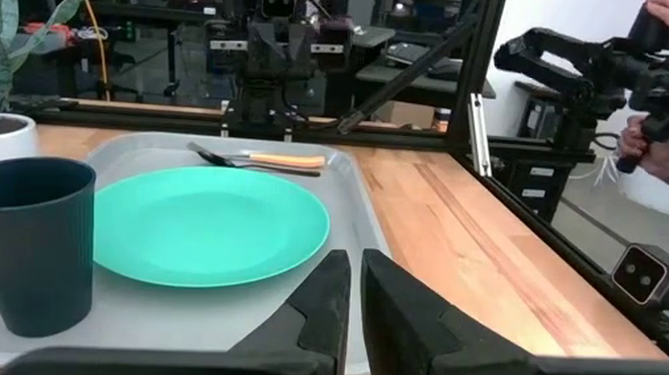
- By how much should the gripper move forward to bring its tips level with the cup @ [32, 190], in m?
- Along the tool axis, the cup @ [32, 190] sits beyond the tool tip by 0.184 m.
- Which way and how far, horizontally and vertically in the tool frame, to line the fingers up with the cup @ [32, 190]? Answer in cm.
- The sideways and vertical offset from the gripper's axis to the cup @ [32, 190] is 20.8 cm to the left and 4.5 cm down.
